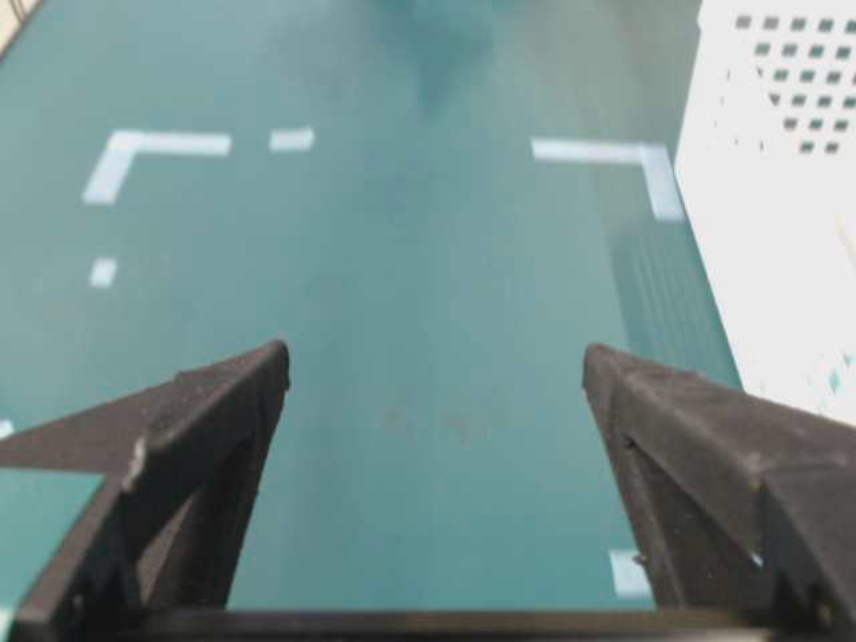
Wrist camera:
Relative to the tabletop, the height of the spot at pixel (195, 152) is 0 mm.
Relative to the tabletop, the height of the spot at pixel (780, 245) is 88 mm.
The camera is 332 mm above the tabletop.
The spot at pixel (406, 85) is 0 mm above the tabletop.
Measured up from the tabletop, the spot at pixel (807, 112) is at 46 mm.
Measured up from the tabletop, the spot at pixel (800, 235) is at 105 mm.
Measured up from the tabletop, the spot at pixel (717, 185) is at 51 mm.
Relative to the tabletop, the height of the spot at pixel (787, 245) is 92 mm.
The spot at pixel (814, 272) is 103 mm above the tabletop.
